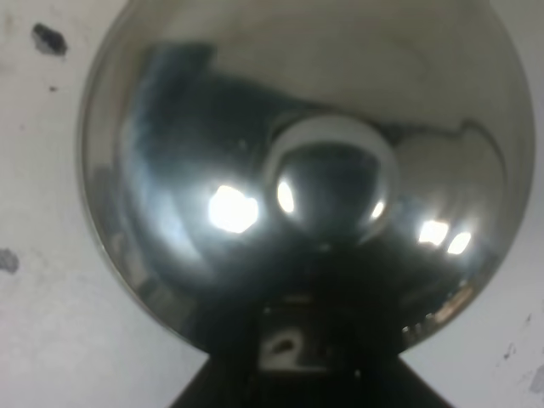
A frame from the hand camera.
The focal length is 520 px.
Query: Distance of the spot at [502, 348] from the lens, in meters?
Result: 0.188 m
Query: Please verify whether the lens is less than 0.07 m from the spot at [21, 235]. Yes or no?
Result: No
